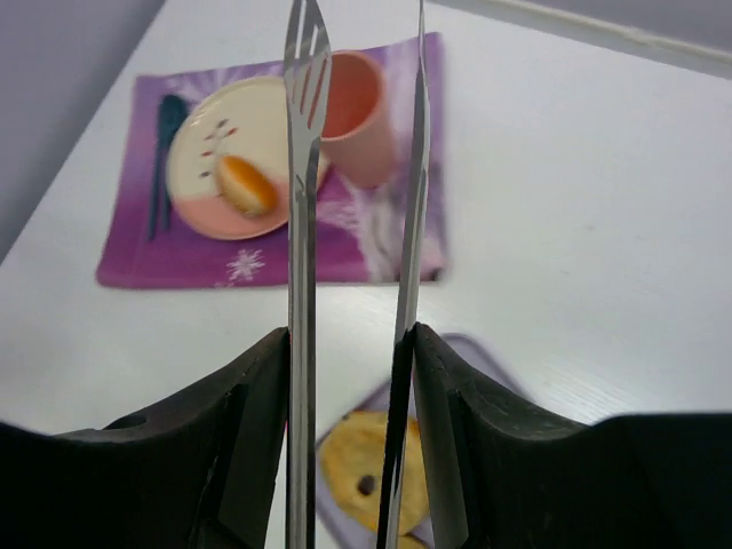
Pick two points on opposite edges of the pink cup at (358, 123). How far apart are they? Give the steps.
Actual size: about 13.3 cm
Edge pixels: (358, 52), (358, 185)
Apparent size = 185 - 52 = 133 px
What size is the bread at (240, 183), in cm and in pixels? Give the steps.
Actual size: about 7.3 cm
Edge pixels: (217, 163), (270, 209)
Apparent size = sqrt((270 - 217)^2 + (209 - 163)^2) = 70 px
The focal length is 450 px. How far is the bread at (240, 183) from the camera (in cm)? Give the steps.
Distance from the camera = focal length * actual size / apparent size = 450 * 7.3 / 70 = 46.9 cm
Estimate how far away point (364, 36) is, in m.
0.55
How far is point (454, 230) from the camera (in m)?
0.46
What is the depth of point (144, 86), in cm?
60.0
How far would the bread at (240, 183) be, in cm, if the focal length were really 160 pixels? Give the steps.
Distance from the camera = focal length * actual size / apparent size = 160 * 7.3 / 70 = 16.7 cm
